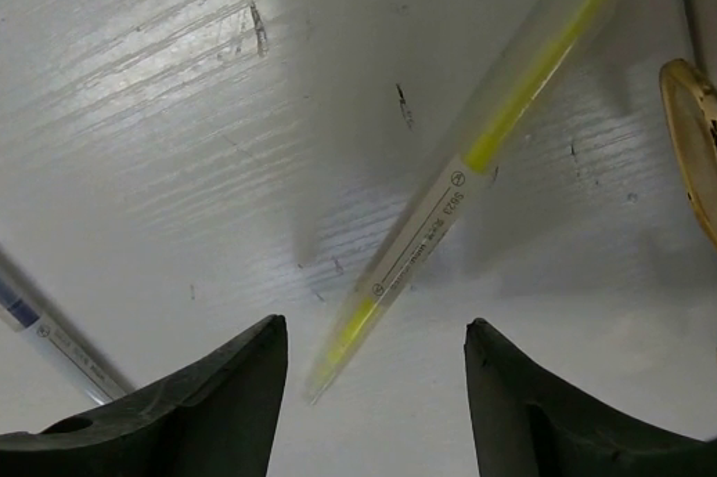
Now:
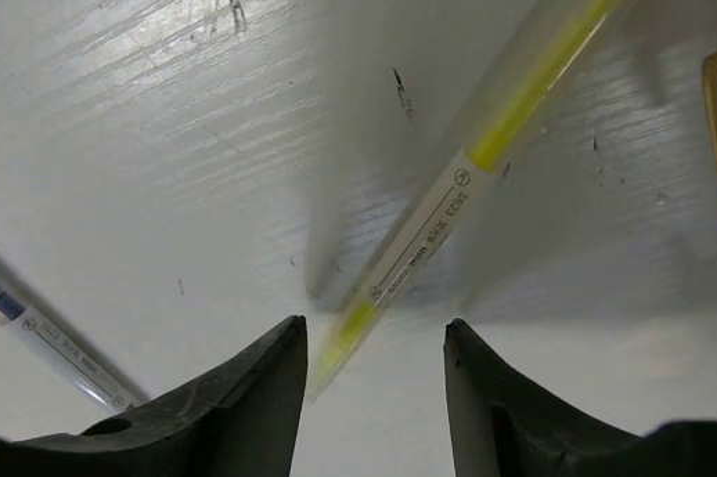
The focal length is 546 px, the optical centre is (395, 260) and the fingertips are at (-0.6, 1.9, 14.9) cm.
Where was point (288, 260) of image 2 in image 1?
[296, 262]
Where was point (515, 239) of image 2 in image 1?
[505, 236]
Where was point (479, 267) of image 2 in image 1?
[473, 263]
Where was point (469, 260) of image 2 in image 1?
[464, 256]
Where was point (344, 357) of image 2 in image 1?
[347, 356]
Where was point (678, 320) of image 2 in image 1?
[652, 312]
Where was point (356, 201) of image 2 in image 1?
[360, 205]
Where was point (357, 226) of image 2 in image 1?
[360, 228]
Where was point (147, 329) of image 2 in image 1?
[156, 335]
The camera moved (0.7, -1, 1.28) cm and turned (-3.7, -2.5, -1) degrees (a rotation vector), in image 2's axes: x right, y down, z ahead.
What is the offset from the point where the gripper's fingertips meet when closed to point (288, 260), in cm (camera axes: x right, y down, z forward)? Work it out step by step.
Same point in image 1: (296, 262)
Lens distortion: small
With the camera's turn undone = (296, 262) rotated by (3.7, 2.5, 1) degrees = (321, 225)
Shift in y = 225 − 260 = -35 px
Pixels from centre = 225 − 260 = -35 px
Depth = (focal length × move down − pixels from centre × move ahead) / shift = (546 × (-1) − (-35) × 1.28) / (-35) = (-546 − (-44.8)) / (-35) = -501.2 / (-35) = 14.3 cm
Right of the camera = (x − centre x) × depth / focal length = (288 − 395) × 14.3 / 546 = -2.8 cm
Down from the camera = (y − centre y) × depth / focal length = (260 − 260) × 14.3 / 546 = 0.0 cm
From the fingertips = (right, down, depth) − fingertips = (-2.8, 0.0, 14.3) − (-0.6, 1.9, 14.9) = (-2.2, -1.9, -0.6) cm
Is that point where the fingertips would close? maybe
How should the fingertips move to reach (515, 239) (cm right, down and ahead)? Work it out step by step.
Same point in image 1: (505, 236)
Lens distortion: small
With the camera's turn undone = (505, 236) rotated by (3.7, 2.5, 1) degrees = (531, 202)
Shift in y = 202 − 239 = -37 px
Pixels from centre = 202 − 260 = -58 px
Depth = (focal length × move down − pixels from centre × move ahead) / shift = (546 × (-1) − (-58) × 1.28) / (-37) = (-546 − (-74.24)) / (-37) = -471.76 / (-37) = 12.8 cm
Right of the camera = (x − centre x) × depth / focal length = (515 − 395) × 12.8 / 546 = 2.8 cm
Down from the camera = (y − centre y) × depth / focal length = (239 − 260) × 12.8 / 546 = -0.5 cm
From the fingertips = (right, down, depth) − fingertips = (2.8, -0.5, 12.8) − (-0.6, 1.9, 14.9) = (3.4, -2.4, -2.1) cm
Is that point where the fingertips would close? no
